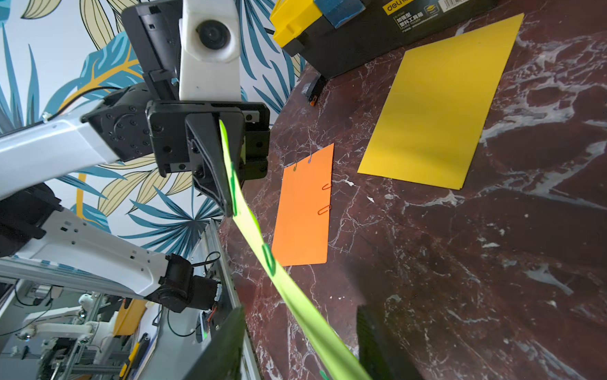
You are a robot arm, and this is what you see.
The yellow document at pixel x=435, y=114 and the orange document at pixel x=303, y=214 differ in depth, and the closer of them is the yellow document.
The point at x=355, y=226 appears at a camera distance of thirty-four centimetres.
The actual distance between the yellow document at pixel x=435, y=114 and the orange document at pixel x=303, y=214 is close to twenty-five centimetres.
